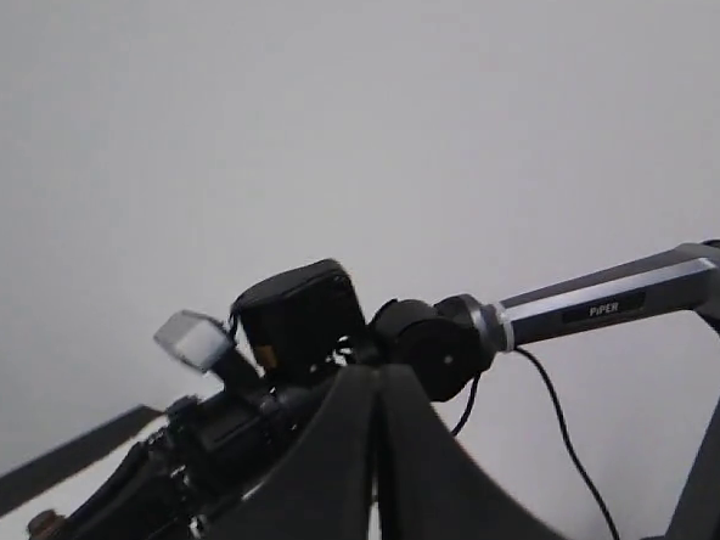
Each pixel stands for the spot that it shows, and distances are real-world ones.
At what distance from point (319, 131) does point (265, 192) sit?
116 millimetres

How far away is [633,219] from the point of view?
691 millimetres

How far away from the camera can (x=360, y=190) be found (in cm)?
78.2

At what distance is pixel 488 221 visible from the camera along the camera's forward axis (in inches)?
29.18

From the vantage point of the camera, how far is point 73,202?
92.7 centimetres

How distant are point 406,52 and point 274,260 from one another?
0.333 m

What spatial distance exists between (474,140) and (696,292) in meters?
0.335

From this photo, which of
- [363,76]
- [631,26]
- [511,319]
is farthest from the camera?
[363,76]

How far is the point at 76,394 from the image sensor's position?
3.329 feet

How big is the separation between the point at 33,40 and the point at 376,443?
3.212ft

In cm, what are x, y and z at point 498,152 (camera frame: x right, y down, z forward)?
(16.6, -14.2, 71.8)

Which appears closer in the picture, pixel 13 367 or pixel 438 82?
pixel 438 82

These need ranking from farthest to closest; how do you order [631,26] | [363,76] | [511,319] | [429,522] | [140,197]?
[140,197], [363,76], [631,26], [511,319], [429,522]

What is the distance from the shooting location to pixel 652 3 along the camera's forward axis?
2.077 feet

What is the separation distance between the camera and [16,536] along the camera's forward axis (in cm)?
61.5

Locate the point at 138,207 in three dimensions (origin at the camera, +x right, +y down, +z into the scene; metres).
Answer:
(-0.330, -0.094, 0.895)

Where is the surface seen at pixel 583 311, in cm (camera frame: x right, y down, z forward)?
(16.2, 3.0, 43.9)

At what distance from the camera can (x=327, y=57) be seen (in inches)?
29.64

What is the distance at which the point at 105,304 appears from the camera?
95.7 cm

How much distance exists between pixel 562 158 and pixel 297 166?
33.8cm

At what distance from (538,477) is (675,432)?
0.180 metres

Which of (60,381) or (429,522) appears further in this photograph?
(60,381)

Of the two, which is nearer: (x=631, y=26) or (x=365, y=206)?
(x=631, y=26)
